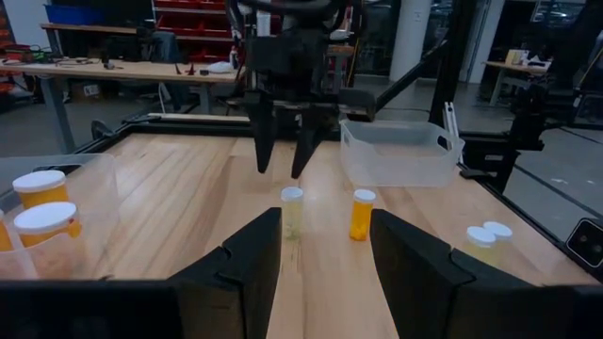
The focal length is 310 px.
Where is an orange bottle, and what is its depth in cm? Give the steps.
Pixel: (363, 216)
Edges: (359, 240), (365, 189)
Apparent size = √((365 - 359)² + (240 - 189)²) = 51 px
Physical size ≈ 6.8 cm
Distance from the camera = focal length × physical size / apparent size = 310 × 6.8 / 51 = 41.3 cm
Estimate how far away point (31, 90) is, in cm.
329.9
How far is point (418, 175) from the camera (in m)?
0.529
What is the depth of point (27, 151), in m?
2.266
